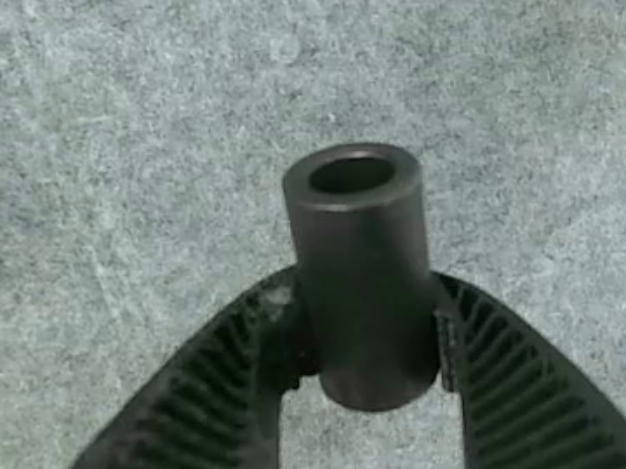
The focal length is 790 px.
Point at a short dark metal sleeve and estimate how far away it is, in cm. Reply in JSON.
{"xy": [343, 257], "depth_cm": 11.4}
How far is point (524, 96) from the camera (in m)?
0.286
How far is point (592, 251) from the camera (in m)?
0.297
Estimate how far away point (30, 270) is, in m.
0.240
